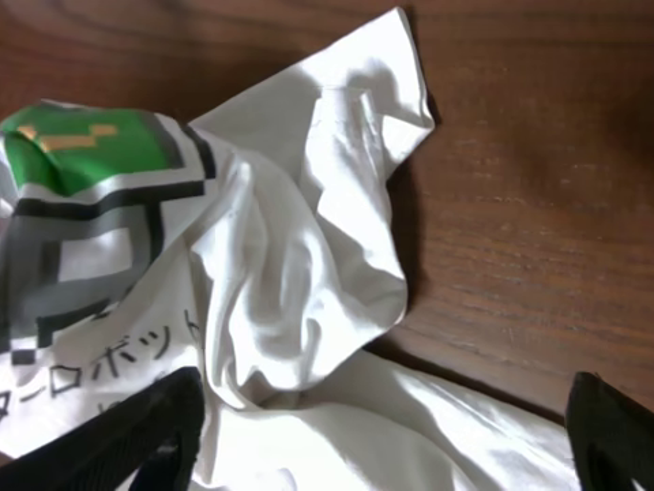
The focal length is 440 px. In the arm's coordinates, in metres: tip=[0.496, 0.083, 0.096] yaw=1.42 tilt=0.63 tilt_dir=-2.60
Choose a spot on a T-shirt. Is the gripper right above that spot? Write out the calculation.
T-shirt: at (294, 273)
Spot straight below the gripper: (488, 335)
Gap right in the image ≈ -0.080 m
Gap up in the image ≈ 0.025 m
Image right, in the arm's axes = (cos(yaw), sin(yaw)) = (cos(1.42), sin(1.42)) = (0.150, 0.989)
Image up, in the arm's axes = (-sin(yaw), cos(yaw)) = (-0.989, 0.150)
Move = gap right * image right + gap up * image up = -0.080 * (0.150, 0.989) + 0.025 * (-0.989, 0.150) = (-0.037, -0.075) m
Goal = tip + move = (0.496, 0.083) + (-0.037, -0.075) = (0.459, 0.008) m
Distance to move = sqrt((-0.037)^2 + (-0.075)^2) = 0.084 m
Lined up (within 0.02 m)? 0.084 >= 0.02, so no
